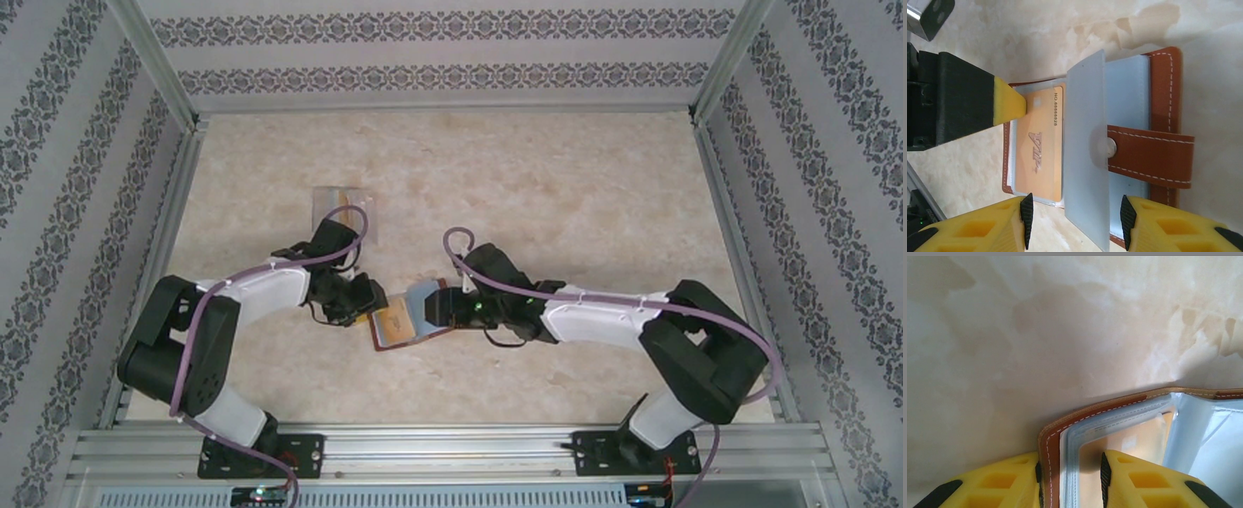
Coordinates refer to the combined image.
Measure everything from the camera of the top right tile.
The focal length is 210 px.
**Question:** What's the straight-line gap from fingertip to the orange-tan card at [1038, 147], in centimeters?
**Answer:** about 8.2 cm

